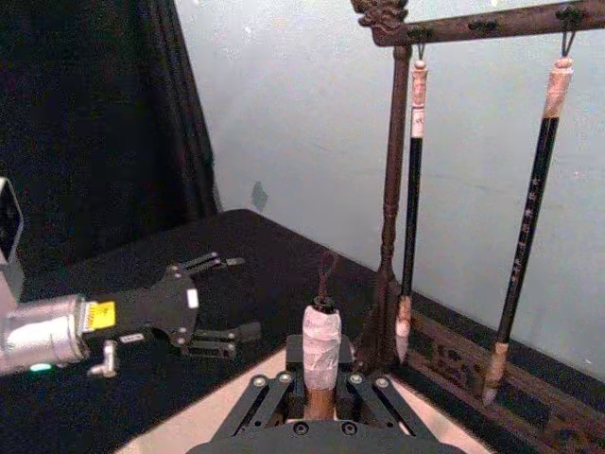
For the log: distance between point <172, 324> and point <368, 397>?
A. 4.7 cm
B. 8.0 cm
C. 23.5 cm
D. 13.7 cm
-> C. 23.5 cm
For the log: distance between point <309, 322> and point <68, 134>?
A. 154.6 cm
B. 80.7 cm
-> B. 80.7 cm
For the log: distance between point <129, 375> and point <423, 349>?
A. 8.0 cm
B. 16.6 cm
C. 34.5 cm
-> C. 34.5 cm
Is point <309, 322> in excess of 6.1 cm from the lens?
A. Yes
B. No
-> A. Yes
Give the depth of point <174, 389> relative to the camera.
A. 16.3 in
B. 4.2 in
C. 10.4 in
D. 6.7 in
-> A. 16.3 in
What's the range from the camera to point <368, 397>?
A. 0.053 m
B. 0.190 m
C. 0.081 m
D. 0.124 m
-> D. 0.124 m
